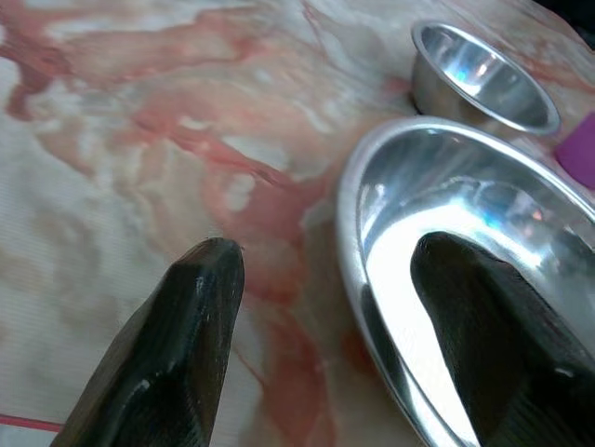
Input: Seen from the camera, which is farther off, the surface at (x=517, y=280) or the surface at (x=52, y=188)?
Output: surface at (x=52, y=188)
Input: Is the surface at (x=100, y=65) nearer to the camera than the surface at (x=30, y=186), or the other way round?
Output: surface at (x=30, y=186)
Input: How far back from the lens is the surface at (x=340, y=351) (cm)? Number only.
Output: 14.5
